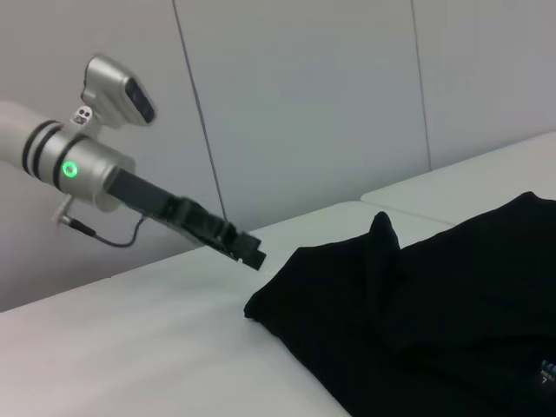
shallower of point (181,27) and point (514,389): point (514,389)
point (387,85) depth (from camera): 35.3 inches
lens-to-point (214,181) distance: 32.9 inches
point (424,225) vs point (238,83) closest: point (424,225)
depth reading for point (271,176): 34.0 inches
